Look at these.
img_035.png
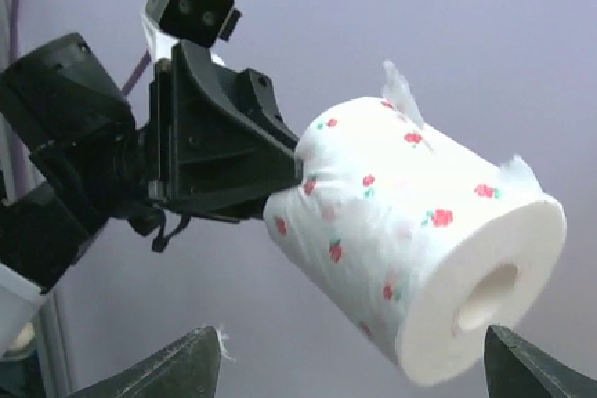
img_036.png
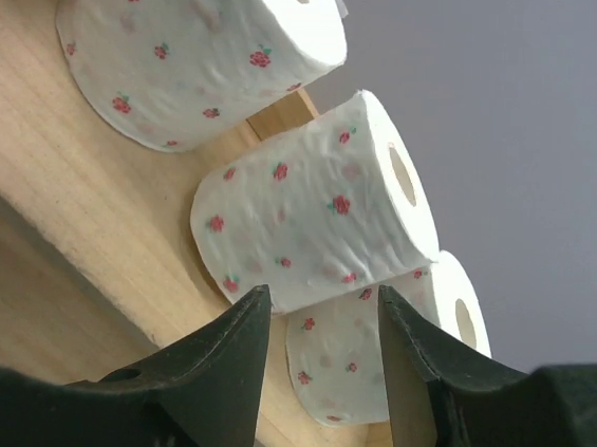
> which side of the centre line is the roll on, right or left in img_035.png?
Right
